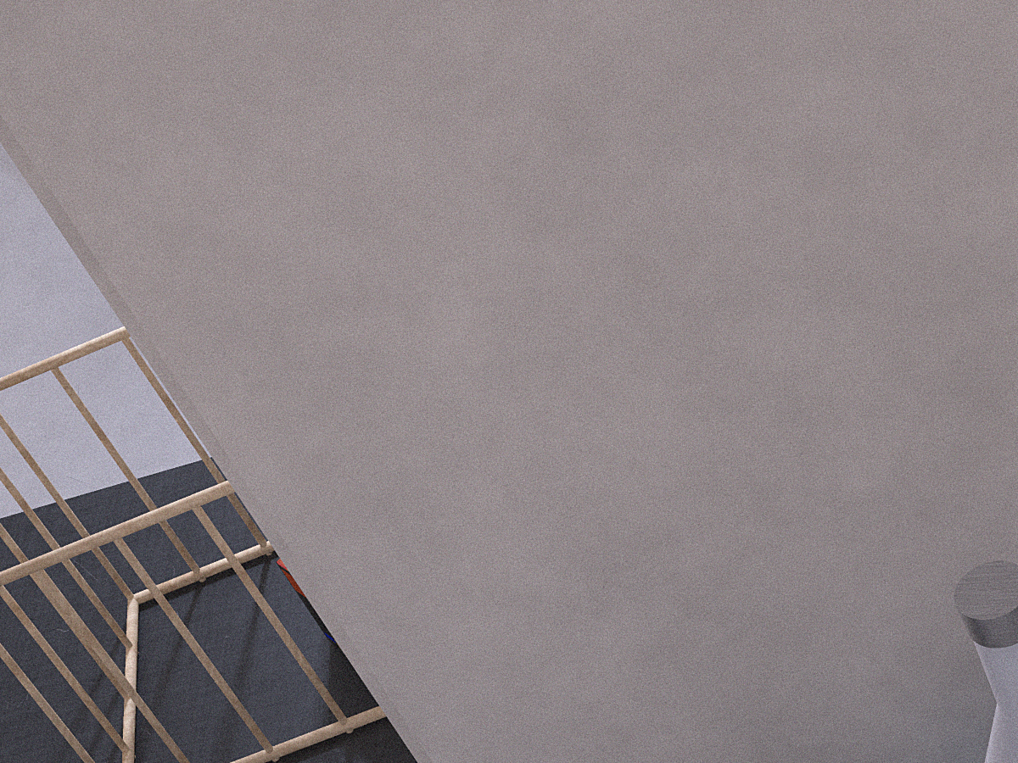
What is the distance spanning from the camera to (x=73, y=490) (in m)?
2.981

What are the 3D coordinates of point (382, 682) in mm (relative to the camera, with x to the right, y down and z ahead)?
(-56, 133, 1132)

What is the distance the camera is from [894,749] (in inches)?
45.56

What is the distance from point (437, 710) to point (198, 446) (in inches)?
20.62

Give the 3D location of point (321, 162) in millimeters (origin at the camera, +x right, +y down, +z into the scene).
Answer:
(-70, -82, 952)

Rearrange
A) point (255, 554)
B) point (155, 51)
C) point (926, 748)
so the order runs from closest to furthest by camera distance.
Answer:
point (155, 51) → point (926, 748) → point (255, 554)

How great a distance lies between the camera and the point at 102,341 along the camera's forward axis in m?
1.570

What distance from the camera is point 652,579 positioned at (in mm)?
1090

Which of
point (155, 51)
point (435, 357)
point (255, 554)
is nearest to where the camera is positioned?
point (155, 51)

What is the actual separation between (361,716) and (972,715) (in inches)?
19.13

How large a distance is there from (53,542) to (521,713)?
54.7 cm

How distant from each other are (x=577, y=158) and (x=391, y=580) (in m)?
0.232

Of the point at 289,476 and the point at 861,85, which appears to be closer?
the point at 861,85

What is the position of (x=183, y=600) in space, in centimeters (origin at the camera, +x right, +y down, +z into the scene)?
(-21.5, 14.5, 169.1)

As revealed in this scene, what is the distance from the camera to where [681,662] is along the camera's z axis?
3.682 feet

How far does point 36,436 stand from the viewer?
3098 millimetres

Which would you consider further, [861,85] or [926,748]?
[926,748]

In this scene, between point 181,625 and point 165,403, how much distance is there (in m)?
0.189

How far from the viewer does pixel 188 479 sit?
1.789 metres

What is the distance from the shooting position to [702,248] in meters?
0.976

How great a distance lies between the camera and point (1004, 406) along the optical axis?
102.6 centimetres

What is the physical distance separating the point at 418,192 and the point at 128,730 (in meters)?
0.735
